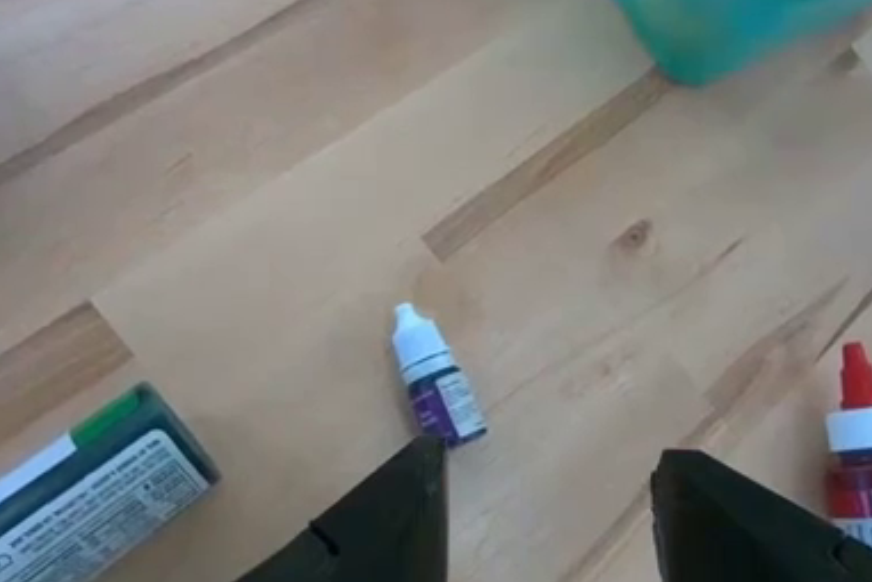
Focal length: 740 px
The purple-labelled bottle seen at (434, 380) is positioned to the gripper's left.
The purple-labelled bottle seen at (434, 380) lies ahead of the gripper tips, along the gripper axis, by 113 millimetres.
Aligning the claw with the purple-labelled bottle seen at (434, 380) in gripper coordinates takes 28 millimetres to the left and 31 millimetres down.
